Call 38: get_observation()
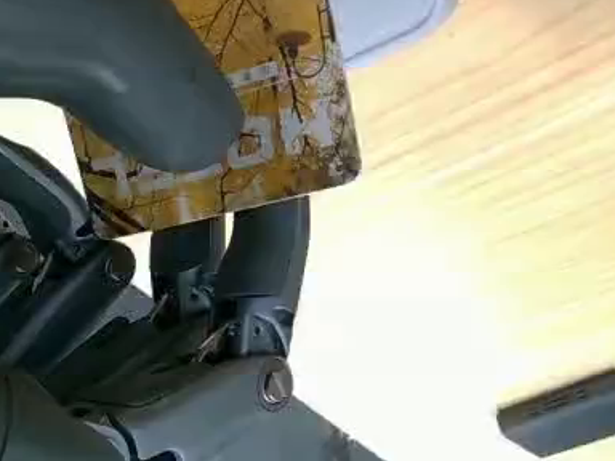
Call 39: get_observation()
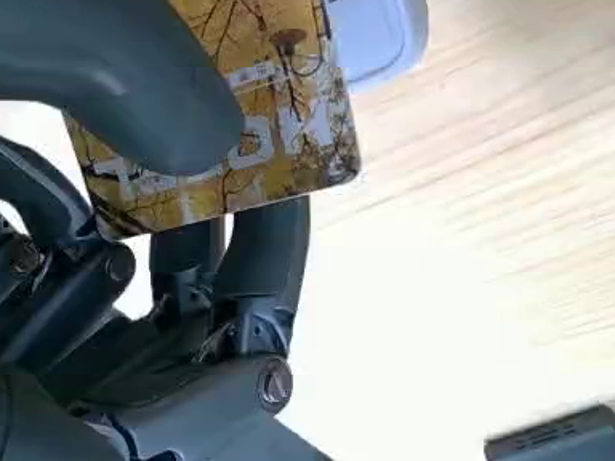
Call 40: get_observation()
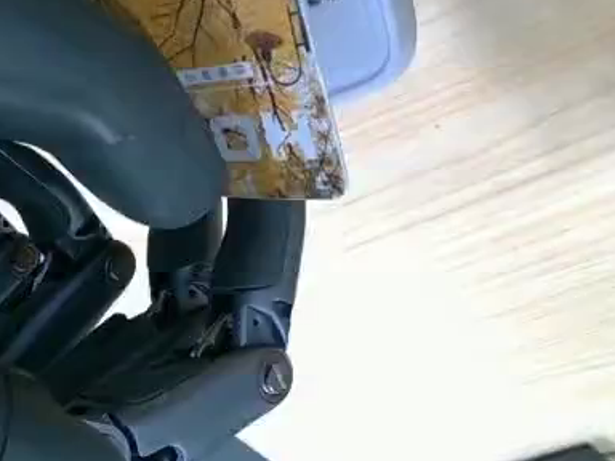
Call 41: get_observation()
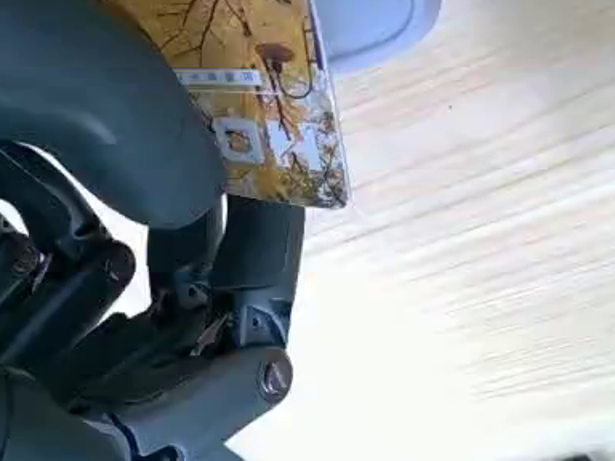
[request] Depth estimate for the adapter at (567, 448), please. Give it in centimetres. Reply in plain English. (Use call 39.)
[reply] It's roughly 37.8 cm from the lens.
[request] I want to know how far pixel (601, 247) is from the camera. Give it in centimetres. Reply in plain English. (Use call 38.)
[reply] Somewhere near 28.7 cm.
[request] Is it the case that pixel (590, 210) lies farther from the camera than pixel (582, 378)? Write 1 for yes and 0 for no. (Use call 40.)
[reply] 0
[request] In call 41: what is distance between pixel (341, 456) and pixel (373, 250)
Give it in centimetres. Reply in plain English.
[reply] Somewhere around 15.8 cm.
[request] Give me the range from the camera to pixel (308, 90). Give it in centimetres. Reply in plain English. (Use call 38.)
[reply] Pixel (308, 90) sits about 12.2 cm away.
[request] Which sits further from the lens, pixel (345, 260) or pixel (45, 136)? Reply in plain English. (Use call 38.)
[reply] Pixel (345, 260) is further.
